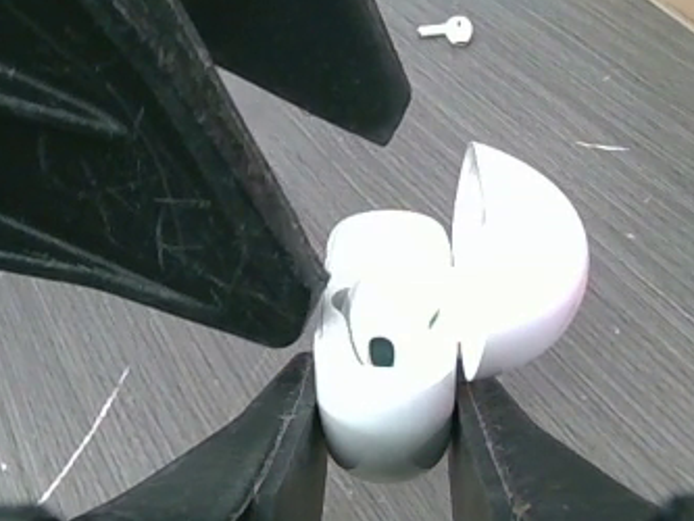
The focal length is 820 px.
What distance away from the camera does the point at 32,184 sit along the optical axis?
0.106m

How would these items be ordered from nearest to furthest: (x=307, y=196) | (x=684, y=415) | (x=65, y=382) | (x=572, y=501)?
(x=572, y=501)
(x=684, y=415)
(x=65, y=382)
(x=307, y=196)

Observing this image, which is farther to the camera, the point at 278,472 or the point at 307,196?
the point at 307,196

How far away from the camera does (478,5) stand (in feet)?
1.630

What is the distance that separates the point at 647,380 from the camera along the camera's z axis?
30.8 centimetres

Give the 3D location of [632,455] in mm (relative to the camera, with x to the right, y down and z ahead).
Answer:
(103, 71, 289)

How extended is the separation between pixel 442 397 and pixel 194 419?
0.233 metres

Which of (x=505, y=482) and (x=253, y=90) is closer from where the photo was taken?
(x=505, y=482)

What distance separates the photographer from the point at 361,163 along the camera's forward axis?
0.415 meters

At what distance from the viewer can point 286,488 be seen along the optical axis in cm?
9.4

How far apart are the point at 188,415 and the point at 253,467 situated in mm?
245

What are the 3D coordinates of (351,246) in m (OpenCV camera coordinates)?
(0.001, -0.002, 0.132)

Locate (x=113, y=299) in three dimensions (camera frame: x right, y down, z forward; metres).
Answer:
(-0.105, 0.018, 0.378)

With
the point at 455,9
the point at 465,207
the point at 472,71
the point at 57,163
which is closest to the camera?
the point at 57,163

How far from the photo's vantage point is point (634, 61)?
1.441 feet

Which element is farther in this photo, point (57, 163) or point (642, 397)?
point (642, 397)

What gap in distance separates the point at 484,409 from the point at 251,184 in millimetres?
44

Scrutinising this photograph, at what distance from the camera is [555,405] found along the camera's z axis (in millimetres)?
307

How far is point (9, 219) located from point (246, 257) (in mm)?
32

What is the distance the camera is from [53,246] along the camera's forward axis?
11.0 centimetres

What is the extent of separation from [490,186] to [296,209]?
0.927 ft

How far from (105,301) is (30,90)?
29.2 centimetres

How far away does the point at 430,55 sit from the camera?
47.0cm
